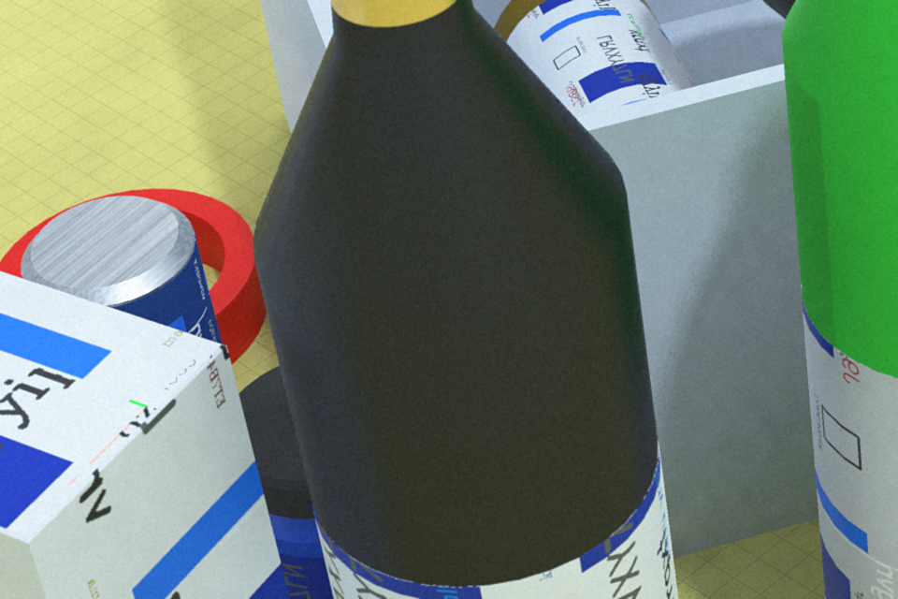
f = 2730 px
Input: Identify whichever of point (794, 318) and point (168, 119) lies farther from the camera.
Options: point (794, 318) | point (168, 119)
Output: point (168, 119)
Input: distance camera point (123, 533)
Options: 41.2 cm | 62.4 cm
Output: 62.4 cm
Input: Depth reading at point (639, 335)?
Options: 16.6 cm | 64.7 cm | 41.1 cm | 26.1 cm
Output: 64.7 cm
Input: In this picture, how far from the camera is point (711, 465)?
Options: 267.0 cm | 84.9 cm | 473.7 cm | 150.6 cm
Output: 84.9 cm
